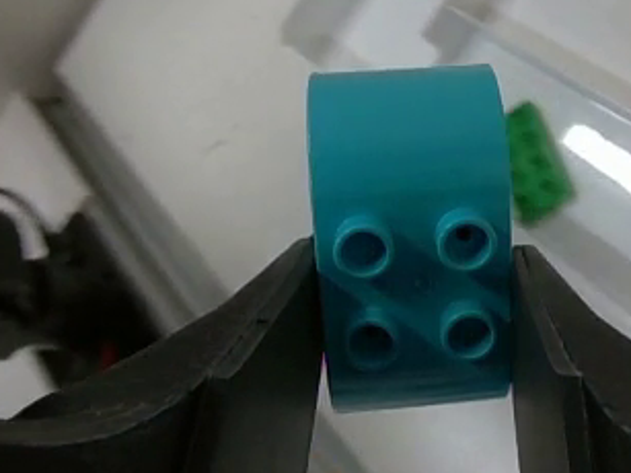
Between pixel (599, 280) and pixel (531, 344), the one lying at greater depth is pixel (599, 280).
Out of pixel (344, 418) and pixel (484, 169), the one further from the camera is pixel (344, 418).
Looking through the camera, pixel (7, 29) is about 31.4 inches away.
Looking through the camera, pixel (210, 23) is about 26.6 inches away.
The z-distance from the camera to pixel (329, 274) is 5.2 inches.
